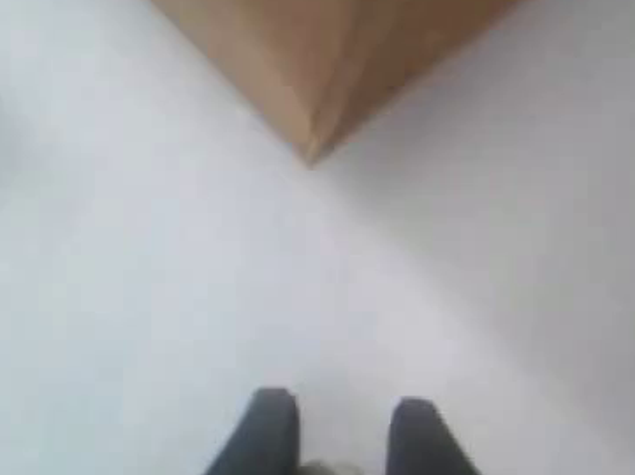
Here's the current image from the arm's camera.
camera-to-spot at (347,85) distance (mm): 99
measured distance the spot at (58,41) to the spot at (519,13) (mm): 73
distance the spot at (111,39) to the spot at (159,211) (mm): 27
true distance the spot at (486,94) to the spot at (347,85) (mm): 48
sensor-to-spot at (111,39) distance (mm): 131
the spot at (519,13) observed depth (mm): 143
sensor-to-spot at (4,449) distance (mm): 121
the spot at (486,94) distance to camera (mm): 140
